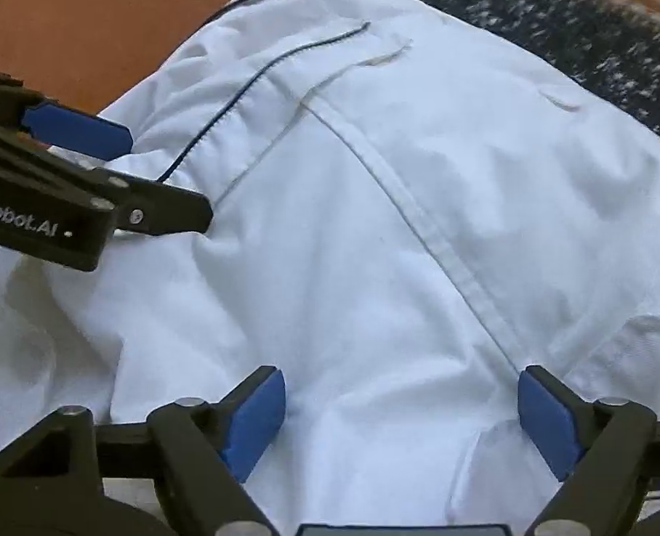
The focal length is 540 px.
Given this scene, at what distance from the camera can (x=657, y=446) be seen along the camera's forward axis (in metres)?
0.08

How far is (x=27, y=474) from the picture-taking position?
2.86 inches

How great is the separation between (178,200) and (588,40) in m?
0.37

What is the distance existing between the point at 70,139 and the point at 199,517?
0.680ft

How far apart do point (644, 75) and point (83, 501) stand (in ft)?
1.40

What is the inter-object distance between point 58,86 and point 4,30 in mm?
274

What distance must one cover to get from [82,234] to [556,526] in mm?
145

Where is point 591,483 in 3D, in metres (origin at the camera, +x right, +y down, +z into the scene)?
(0.036, 0.031, 0.066)

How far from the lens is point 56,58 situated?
41.6cm

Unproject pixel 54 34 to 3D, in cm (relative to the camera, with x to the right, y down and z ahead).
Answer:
(-28.9, -23.2, 46.6)

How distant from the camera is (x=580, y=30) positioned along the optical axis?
396 mm

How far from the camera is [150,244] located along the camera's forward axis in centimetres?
18.8

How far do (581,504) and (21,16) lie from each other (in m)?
0.73

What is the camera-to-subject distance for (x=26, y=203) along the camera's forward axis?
5.49 inches

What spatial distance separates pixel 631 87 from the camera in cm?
33.0

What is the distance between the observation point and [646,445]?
0.247ft

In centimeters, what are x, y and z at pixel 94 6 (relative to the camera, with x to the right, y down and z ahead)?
(-26.9, -28.4, 51.2)

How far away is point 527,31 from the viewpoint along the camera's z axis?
39.4 centimetres
